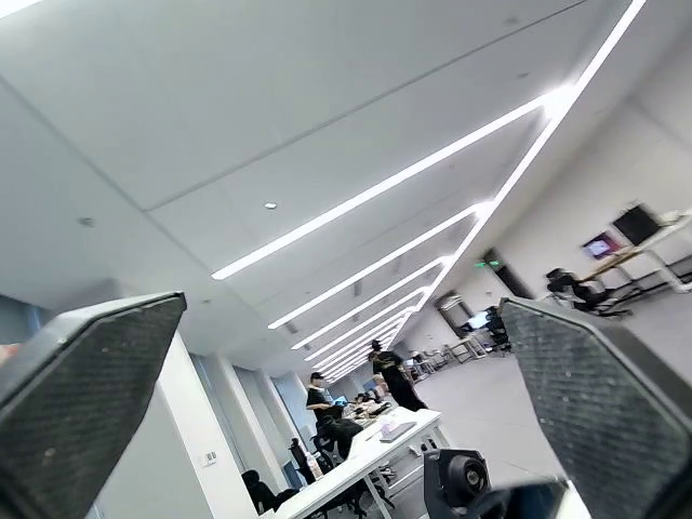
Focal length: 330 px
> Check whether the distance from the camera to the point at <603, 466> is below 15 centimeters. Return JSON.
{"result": true}
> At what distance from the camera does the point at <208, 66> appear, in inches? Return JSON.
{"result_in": 61.1}
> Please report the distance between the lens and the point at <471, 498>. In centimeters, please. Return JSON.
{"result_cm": 20.2}
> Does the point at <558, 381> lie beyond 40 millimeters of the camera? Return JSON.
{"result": true}
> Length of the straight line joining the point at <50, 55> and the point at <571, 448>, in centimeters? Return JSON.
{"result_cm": 192.0}
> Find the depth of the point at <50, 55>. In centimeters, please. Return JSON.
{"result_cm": 125.6}
